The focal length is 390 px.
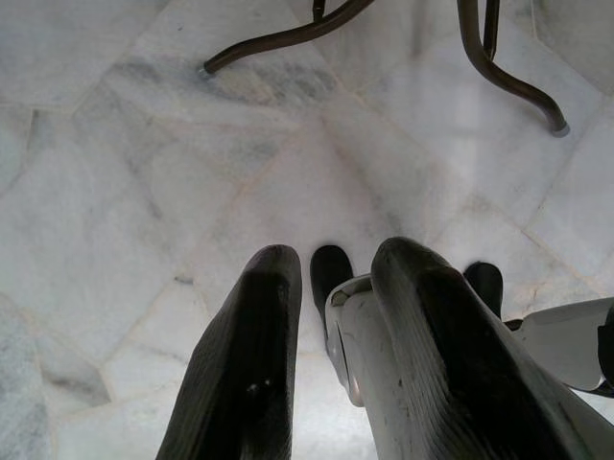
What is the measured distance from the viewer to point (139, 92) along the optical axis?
680mm

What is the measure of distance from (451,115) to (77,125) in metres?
0.661

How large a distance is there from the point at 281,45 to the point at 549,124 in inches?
19.53

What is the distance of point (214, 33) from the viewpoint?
68.8 centimetres

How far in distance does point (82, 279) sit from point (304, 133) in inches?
17.90

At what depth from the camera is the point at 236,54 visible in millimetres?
606

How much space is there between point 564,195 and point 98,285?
2.722 ft

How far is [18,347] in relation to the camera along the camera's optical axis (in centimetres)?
64.8

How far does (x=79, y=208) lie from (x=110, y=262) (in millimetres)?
109

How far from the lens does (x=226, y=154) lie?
67.4cm

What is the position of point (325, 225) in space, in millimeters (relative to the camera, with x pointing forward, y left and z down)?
(670, -23, -8)

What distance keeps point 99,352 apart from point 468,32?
2.396 ft

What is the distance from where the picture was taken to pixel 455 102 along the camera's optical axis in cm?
69.5

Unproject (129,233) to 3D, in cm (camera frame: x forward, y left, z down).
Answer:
(66.3, 31.3, 0.5)

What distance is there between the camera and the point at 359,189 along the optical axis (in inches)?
26.65

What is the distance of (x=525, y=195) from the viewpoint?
688mm

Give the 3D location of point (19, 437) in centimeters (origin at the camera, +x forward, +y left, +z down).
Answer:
(64.0, 48.4, 34.2)

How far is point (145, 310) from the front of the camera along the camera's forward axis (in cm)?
65.6
